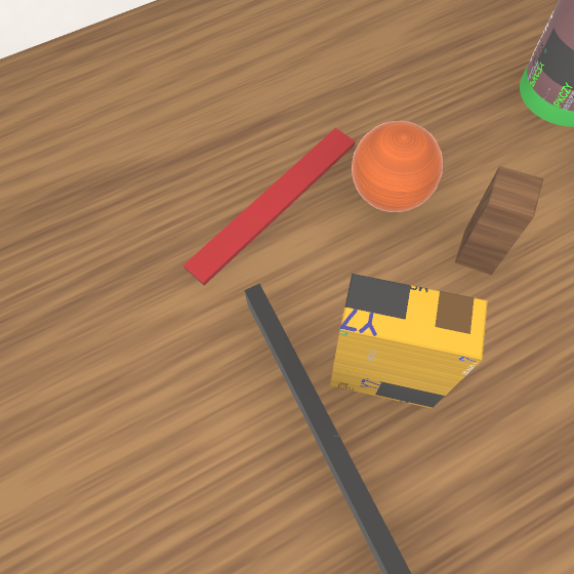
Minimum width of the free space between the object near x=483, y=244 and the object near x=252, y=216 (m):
0.099 m
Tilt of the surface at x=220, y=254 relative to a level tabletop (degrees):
0°
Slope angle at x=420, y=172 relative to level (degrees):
48°
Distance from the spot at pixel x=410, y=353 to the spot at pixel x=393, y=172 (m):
0.128 m
